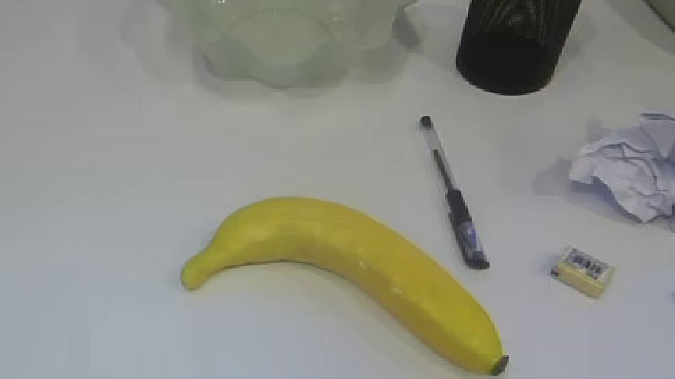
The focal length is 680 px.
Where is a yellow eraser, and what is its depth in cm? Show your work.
Location: (585, 271)
Opposite edges: (573, 287), (591, 255)
Apparent size = sqrt((591 - 573)^2 + (287 - 255)^2) = 37 px
Physical size ≈ 2.3 cm
Distance = focal length * physical size / apparent size = 680 * 2.3 / 37 = 42.3 cm
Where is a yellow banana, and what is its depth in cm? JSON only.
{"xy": [359, 265], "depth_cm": 40.8}
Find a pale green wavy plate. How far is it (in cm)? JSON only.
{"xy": [276, 29], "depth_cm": 60.4}
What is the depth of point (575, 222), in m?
0.469
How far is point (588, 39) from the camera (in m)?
0.604
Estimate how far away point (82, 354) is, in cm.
39.9
